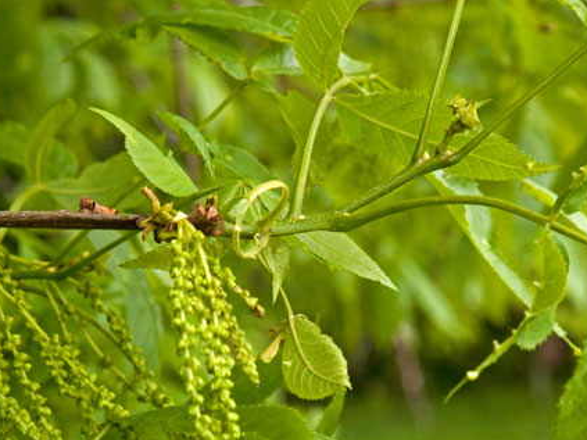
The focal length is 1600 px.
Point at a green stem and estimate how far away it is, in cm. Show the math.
Pixel: (311, 146)
Opposite edges: (289, 217), (339, 79)
Apparent size = sqrt((339 - 289)**2 + (217 - 79)**2) = 147 px
Real size ~ 4.6 cm
Distance = focal length * real size / apparent size = 1600 * 4.6 / 147 = 50.1 cm
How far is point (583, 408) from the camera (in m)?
0.452
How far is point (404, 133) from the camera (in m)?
0.531
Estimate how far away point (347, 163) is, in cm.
67.2
